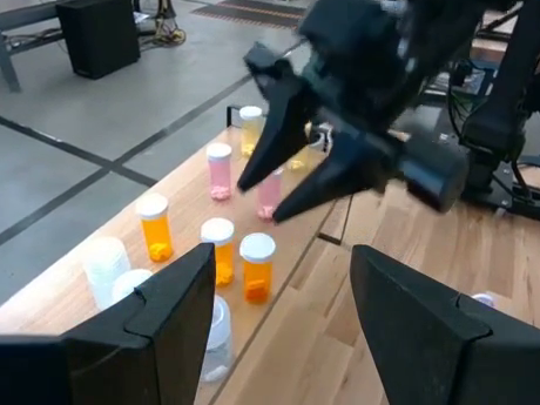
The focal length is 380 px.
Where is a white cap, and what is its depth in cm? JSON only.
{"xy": [257, 244], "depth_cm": 29.6}
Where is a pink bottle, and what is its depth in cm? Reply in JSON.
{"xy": [218, 150], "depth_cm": 40.3}
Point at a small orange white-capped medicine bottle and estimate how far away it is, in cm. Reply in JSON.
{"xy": [153, 203], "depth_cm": 33.2}
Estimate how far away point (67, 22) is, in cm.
295.9
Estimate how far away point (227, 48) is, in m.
3.841
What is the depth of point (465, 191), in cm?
67.0
